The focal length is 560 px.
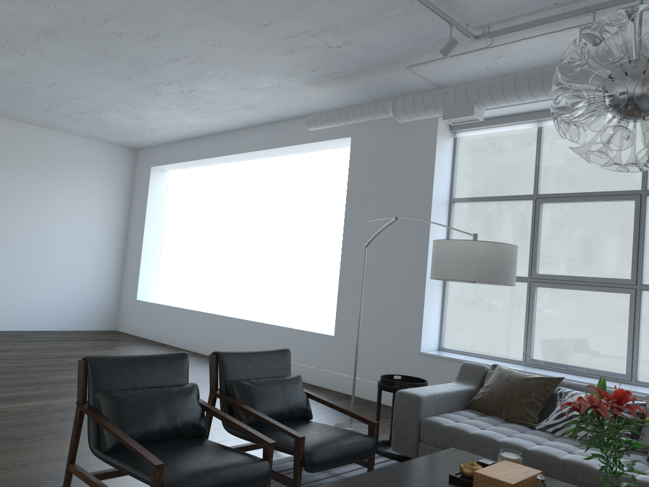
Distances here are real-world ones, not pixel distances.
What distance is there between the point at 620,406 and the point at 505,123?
13.1ft

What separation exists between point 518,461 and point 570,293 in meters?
16.1

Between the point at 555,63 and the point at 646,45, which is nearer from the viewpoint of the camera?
the point at 646,45

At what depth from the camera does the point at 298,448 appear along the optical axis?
299 cm

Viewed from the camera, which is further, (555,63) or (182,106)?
(182,106)

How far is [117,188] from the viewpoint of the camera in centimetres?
984

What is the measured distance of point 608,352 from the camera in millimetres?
17221

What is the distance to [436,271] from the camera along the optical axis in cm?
286

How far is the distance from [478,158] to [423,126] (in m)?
12.1

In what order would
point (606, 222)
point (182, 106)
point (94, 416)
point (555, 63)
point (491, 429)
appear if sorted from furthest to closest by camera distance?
1. point (606, 222)
2. point (182, 106)
3. point (555, 63)
4. point (491, 429)
5. point (94, 416)

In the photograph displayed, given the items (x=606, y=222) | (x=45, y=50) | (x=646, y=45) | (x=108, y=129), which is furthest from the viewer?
(x=606, y=222)

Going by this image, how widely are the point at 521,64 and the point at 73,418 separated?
467cm

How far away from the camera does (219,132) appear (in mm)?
8287

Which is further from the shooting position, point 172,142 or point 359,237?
point 172,142

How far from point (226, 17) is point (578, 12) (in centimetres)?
260

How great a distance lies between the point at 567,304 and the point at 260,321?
12.0 m

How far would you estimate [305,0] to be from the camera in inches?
161

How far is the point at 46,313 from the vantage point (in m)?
9.03

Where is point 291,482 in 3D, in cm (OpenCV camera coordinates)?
(-17, 128, 300)

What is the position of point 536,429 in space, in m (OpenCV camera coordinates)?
(1.34, 1.18, 3.55)

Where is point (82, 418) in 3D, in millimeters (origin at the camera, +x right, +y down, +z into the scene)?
(-1279, 921, 2966)

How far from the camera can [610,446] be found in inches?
70.8

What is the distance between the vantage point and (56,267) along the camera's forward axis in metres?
9.12
